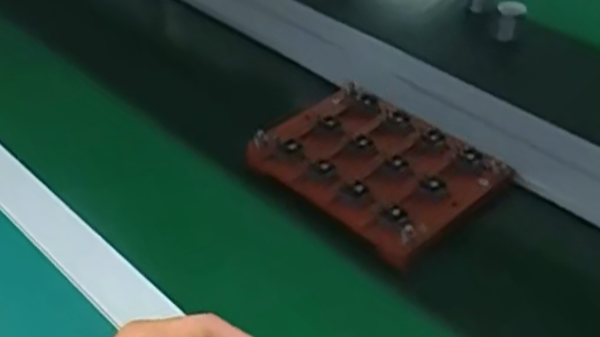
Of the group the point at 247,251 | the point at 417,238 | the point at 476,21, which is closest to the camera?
the point at 417,238

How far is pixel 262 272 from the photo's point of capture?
104.5 centimetres

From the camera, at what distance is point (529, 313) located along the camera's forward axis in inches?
28.90

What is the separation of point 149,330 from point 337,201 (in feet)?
0.757

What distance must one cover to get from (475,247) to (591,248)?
11.2 centimetres

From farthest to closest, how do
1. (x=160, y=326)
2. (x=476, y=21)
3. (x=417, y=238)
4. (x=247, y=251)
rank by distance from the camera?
(x=247, y=251), (x=476, y=21), (x=417, y=238), (x=160, y=326)

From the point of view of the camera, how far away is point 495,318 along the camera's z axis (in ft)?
2.411

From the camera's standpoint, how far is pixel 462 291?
0.721m

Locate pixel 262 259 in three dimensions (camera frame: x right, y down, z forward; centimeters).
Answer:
(-5.0, 12.3, 101.9)

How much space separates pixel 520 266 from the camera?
0.707 m

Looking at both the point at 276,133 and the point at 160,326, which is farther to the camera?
the point at 276,133

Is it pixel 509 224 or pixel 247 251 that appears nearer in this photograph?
pixel 509 224

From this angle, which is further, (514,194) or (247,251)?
(247,251)

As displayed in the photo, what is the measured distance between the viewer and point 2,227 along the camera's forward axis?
2.019 ft

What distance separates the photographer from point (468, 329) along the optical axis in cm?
74.6

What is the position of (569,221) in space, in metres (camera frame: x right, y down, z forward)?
(0.241, 0.048, 0.685)

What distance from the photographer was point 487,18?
0.877 m

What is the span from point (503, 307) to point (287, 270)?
0.352 metres

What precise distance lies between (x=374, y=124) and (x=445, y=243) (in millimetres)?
125

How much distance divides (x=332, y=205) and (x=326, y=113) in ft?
0.372

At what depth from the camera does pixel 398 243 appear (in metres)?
0.588

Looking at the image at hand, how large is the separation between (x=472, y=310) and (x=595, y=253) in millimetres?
124

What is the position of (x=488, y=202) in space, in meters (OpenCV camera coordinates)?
(0.161, 0.029, 0.650)
